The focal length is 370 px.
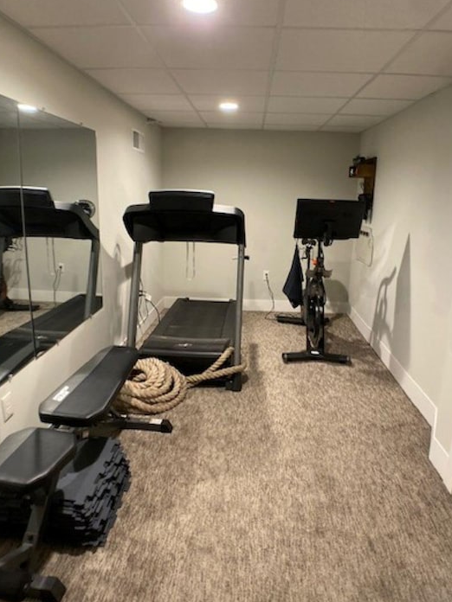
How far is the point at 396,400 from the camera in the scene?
9.58ft

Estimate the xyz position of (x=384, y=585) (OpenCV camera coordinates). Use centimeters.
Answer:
(65, 115, 154)

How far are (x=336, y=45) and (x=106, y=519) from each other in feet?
8.41

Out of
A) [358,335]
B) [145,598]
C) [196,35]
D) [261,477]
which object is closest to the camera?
[145,598]

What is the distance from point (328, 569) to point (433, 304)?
1.81 metres

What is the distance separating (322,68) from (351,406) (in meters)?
2.31

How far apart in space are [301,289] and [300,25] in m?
2.87

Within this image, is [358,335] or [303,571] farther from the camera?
[358,335]

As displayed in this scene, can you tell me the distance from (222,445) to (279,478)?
0.44 metres

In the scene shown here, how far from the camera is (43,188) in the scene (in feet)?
7.43

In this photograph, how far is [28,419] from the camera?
2.10m

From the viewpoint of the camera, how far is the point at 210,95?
295 cm

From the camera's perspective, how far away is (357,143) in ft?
15.0

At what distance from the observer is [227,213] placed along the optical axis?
280 centimetres

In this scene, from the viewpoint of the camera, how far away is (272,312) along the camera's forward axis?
4997 millimetres

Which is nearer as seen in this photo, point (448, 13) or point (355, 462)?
point (448, 13)

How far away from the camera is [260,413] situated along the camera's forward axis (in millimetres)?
2737

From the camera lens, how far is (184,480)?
6.84 ft

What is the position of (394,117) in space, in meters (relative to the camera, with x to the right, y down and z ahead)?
(1.57, -1.71, 3.44)

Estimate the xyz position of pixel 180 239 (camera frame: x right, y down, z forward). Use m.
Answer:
(-0.38, -0.52, 3.15)

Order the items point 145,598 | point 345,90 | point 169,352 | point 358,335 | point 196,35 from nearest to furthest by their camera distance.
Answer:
1. point 145,598
2. point 196,35
3. point 345,90
4. point 169,352
5. point 358,335

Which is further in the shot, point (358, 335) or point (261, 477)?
point (358, 335)

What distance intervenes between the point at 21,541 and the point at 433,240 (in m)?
2.98
